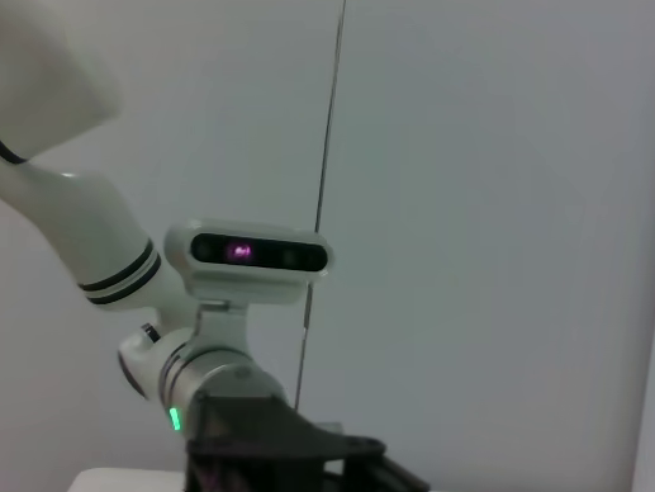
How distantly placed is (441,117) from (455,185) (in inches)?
2.86

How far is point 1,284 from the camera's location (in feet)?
2.652

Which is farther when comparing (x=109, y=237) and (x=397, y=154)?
(x=397, y=154)

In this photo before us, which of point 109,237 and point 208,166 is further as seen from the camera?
point 208,166

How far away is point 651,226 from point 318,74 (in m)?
0.387

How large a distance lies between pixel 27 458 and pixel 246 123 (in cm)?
42.9

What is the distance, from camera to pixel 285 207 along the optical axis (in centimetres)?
80.8

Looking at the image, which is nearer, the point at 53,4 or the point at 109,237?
the point at 109,237

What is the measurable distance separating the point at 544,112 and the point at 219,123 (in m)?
0.338

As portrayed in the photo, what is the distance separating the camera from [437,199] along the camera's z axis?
2.673ft

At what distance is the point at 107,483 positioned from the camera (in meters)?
0.724

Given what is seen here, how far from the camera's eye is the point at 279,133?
2.628ft

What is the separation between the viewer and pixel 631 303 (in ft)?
2.725

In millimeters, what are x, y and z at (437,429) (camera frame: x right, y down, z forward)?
(120, 199, 832)

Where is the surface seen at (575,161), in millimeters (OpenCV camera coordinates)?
(261, -88, 819)

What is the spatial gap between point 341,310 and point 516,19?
350mm

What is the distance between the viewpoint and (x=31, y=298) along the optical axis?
810 mm

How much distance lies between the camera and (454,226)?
818mm

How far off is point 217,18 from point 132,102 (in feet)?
0.398

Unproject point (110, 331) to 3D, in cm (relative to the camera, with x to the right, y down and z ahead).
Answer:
(-23.1, 9.1, 81.5)

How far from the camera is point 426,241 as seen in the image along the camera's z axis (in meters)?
0.818
